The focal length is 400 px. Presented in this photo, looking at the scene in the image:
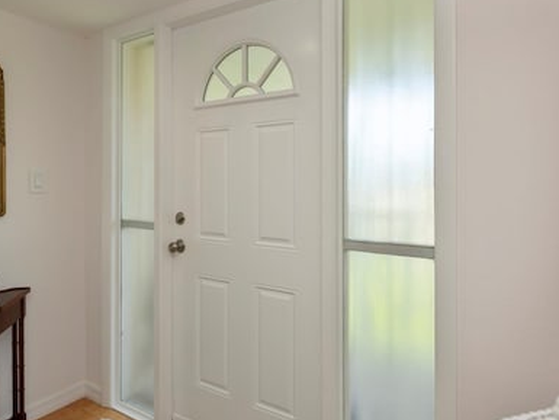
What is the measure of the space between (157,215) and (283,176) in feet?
2.51

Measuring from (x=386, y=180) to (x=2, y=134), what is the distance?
6.47 feet

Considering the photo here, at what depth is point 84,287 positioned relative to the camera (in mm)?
2593

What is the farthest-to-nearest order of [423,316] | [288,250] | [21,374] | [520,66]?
[21,374], [288,250], [423,316], [520,66]

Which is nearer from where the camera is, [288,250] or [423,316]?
[423,316]

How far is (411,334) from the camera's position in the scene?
152 cm

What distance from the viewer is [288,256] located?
180cm

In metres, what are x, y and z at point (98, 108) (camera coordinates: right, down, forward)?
(-1.10, -0.62, 2.43)

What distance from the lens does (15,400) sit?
88.2 inches

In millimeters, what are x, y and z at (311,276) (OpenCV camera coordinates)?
(139, 276, 1738)

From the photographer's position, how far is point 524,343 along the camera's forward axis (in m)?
1.25

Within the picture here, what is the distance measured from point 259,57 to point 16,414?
2.20 metres

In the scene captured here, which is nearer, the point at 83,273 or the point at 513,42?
the point at 513,42

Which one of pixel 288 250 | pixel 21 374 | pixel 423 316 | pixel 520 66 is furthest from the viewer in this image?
pixel 21 374

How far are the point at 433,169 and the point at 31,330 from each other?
2307 millimetres

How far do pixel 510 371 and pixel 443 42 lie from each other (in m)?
1.07

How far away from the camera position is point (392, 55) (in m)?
1.48

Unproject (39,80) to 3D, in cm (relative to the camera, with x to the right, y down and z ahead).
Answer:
(-137, -75, 230)

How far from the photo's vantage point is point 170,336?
7.27 feet

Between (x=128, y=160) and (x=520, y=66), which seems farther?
(x=128, y=160)

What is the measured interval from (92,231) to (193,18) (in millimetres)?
1423

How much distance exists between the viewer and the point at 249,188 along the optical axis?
1889 millimetres

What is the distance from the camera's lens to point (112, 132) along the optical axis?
235 centimetres
